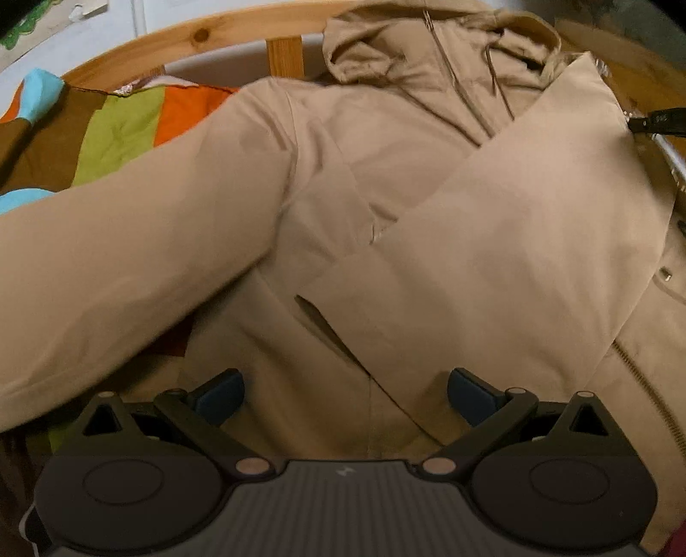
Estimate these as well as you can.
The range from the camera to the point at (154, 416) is 0.078 m.
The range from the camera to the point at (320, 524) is 0.043 m.
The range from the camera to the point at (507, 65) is 0.278 m.
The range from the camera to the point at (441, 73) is 0.276 m.
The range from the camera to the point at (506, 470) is 0.052 m.
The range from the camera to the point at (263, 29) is 0.300 m.
